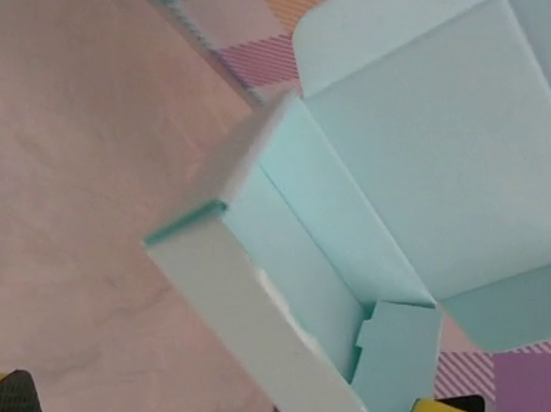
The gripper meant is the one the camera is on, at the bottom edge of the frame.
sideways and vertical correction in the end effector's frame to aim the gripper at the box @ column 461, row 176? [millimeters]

73 to the right and 40 down

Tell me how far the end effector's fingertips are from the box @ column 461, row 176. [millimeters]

197

